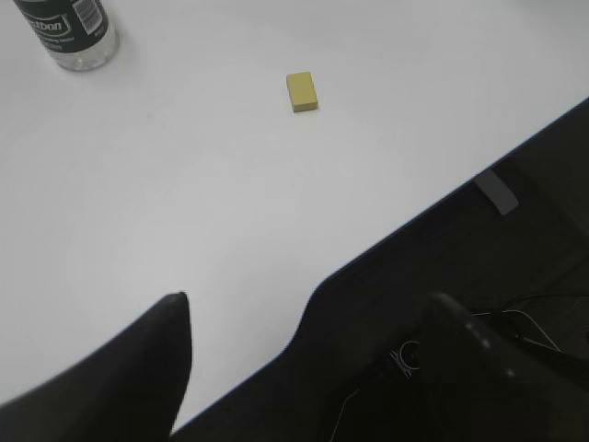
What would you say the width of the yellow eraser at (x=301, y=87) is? My estimate is 20 millimetres.
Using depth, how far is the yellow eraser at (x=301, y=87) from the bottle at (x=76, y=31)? That's roughly 182 millimetres.
